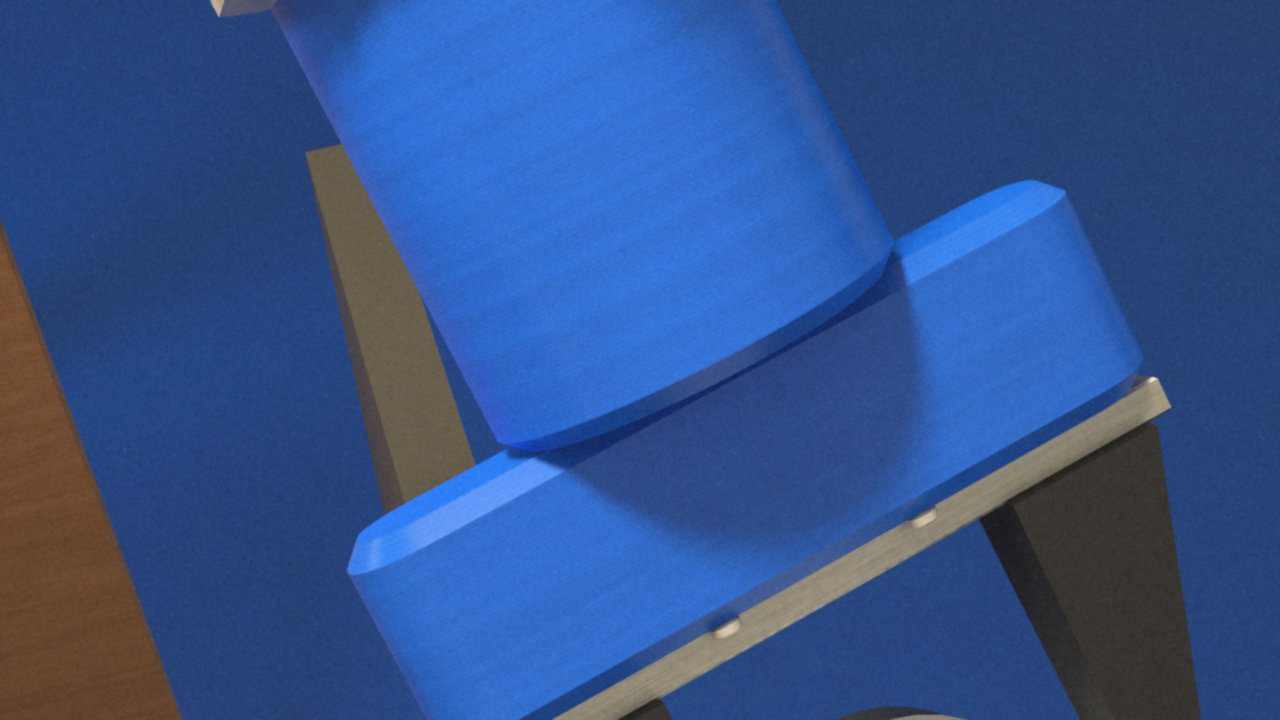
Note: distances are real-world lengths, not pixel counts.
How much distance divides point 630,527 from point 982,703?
1.486m

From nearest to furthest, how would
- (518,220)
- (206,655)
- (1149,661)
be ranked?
1. (518,220)
2. (1149,661)
3. (206,655)

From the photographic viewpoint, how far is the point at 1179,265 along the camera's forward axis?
6.908 feet

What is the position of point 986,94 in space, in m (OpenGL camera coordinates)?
(0.414, 0.317, -2.343)

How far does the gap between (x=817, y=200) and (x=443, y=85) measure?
0.176 ft

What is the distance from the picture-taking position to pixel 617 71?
25.9cm

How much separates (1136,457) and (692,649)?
0.243ft

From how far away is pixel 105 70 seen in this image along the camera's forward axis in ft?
8.133

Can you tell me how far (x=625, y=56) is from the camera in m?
0.259

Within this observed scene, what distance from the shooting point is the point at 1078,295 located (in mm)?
294

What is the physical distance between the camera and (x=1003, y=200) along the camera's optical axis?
0.978 feet

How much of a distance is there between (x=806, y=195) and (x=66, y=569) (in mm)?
912

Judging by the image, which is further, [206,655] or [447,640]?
[206,655]

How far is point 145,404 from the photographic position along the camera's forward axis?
2038mm

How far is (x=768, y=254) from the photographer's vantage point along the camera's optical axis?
0.265 meters

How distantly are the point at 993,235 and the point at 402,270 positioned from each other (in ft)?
0.967

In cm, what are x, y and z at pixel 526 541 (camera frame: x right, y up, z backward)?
(-1.6, -2.6, -28.0)

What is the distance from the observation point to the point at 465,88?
260 millimetres

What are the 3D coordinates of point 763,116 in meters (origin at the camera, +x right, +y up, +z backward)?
(0.017, 0.033, -0.268)

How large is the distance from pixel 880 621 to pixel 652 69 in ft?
5.123

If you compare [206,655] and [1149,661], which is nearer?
[1149,661]

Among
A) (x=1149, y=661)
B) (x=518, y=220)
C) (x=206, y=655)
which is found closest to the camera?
(x=518, y=220)
